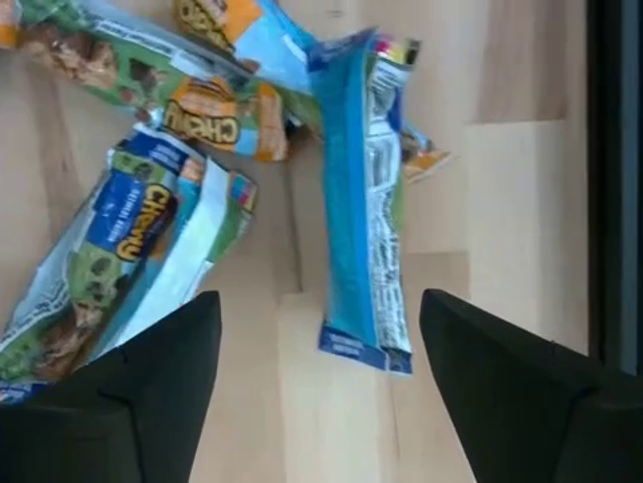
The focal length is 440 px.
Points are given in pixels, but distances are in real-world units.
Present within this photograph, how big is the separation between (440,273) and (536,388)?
0.129 metres

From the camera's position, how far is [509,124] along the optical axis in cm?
19.3

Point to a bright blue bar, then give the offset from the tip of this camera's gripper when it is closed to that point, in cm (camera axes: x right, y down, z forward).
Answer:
(362, 201), offset (1.1, -3.1, 3.7)

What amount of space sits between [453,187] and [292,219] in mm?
71

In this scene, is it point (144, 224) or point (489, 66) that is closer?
point (144, 224)

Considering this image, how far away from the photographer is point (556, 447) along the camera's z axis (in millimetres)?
66

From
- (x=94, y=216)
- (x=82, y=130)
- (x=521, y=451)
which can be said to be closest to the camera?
(x=521, y=451)

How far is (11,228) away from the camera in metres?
0.184

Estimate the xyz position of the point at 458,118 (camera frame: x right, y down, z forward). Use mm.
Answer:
(58, -53, 191)

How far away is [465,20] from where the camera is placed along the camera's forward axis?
0.188 metres

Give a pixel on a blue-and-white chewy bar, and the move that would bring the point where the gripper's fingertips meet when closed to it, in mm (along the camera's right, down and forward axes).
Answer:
(125, 269), offset (-81, -7, 59)

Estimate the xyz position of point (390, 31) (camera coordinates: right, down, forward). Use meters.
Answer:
(0.029, -0.089, 0.186)

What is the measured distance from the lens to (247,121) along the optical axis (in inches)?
6.40

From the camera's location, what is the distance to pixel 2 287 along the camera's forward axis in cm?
18.6

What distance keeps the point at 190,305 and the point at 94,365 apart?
0.029 m

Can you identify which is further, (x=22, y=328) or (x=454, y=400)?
(x=22, y=328)

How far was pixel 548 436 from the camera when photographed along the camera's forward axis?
0.067 m

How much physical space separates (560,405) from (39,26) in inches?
7.94

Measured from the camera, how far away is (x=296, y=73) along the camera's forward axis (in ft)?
0.522
